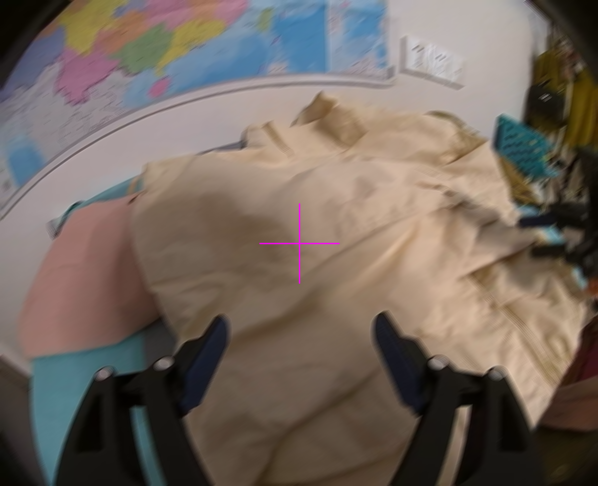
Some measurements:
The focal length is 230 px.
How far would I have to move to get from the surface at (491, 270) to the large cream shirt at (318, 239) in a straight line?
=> 19.1 cm
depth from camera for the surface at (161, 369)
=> 6.3 cm
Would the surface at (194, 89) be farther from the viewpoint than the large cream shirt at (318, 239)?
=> yes
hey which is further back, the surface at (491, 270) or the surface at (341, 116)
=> the surface at (341, 116)
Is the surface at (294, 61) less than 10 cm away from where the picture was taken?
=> no
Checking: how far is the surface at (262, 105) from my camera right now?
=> 30.8 cm
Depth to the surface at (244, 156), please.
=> 25.4 cm
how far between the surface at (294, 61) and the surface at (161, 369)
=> 40.5 cm
